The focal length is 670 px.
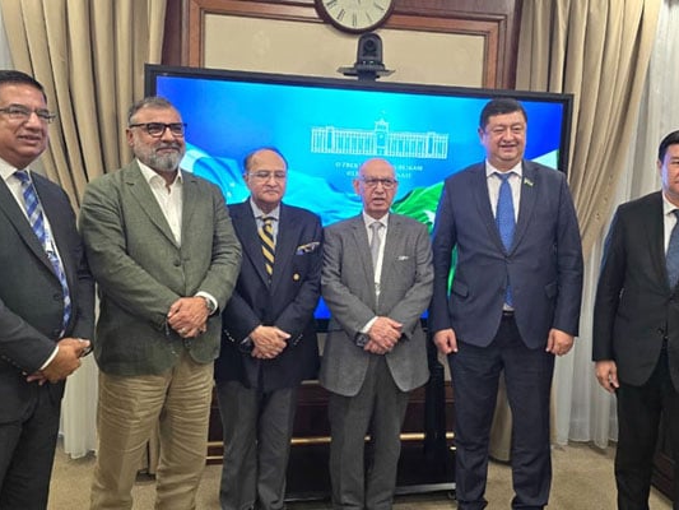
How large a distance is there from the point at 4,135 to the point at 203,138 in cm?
121

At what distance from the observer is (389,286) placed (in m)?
2.61

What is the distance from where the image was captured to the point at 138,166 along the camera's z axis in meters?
2.31

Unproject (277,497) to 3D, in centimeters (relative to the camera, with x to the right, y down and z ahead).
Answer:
(-25, 96, 267)

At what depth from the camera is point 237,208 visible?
2622 millimetres

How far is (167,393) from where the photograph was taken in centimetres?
236

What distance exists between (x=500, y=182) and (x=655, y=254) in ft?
2.01

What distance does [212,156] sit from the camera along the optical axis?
119 inches

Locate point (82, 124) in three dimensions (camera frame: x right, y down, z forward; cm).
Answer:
(-118, -60, 309)

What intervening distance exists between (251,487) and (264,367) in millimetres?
513

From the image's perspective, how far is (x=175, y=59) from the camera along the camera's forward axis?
3.28m

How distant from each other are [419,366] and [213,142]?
1340 millimetres

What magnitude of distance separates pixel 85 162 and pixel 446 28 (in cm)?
190

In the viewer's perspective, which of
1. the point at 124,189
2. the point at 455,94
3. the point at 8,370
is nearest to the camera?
the point at 8,370

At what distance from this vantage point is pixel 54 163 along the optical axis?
10.4 ft

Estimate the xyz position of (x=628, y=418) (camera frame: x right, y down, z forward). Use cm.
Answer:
(107, 60, 248)

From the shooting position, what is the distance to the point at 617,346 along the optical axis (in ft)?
8.10

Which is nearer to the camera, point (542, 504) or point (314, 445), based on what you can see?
point (542, 504)

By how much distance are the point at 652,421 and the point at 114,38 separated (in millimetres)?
2821

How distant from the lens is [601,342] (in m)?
2.50

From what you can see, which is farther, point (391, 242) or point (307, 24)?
point (307, 24)

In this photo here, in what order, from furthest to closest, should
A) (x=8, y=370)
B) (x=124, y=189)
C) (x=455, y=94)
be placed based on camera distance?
(x=455, y=94) > (x=124, y=189) > (x=8, y=370)

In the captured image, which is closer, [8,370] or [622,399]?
[8,370]
